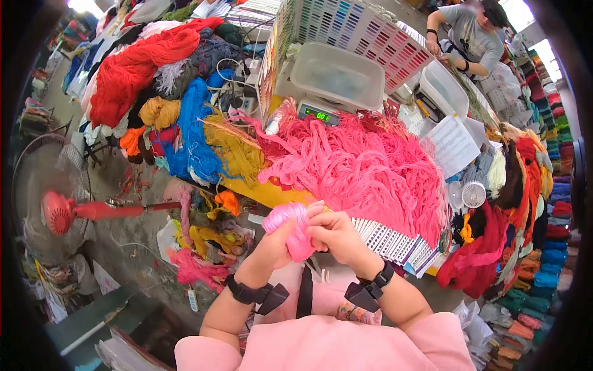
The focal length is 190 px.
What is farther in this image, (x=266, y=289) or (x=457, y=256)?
(x=457, y=256)

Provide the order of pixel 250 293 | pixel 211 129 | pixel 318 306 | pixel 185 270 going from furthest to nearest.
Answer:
pixel 185 270
pixel 211 129
pixel 318 306
pixel 250 293

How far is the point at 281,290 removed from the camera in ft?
0.942

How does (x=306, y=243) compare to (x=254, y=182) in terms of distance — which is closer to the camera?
(x=306, y=243)

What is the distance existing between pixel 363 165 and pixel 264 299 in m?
0.435

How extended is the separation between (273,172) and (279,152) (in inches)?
2.55

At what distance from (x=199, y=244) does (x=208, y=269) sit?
0.628 ft

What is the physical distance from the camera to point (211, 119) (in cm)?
50.7

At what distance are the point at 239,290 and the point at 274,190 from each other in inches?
14.39

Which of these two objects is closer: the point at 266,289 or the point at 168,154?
the point at 266,289

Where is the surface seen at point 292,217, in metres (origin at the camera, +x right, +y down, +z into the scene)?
(-0.007, 0.045, 0.271)

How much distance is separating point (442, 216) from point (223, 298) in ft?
2.699

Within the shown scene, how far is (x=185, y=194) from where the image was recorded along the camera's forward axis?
1.022 m

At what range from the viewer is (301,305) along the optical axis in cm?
34.0

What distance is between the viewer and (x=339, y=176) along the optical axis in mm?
531

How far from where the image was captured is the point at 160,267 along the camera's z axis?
1.031 meters

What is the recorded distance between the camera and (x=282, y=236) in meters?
0.261

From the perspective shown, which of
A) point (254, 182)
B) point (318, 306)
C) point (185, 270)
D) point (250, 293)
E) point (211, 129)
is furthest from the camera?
point (185, 270)

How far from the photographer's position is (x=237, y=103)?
1.771ft

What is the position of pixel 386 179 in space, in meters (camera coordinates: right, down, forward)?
(0.280, -0.019, 0.545)

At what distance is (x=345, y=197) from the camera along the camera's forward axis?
565 millimetres

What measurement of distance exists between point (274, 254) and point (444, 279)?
0.858m

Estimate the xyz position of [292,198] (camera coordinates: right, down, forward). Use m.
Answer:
(-0.014, 0.039, 0.599)
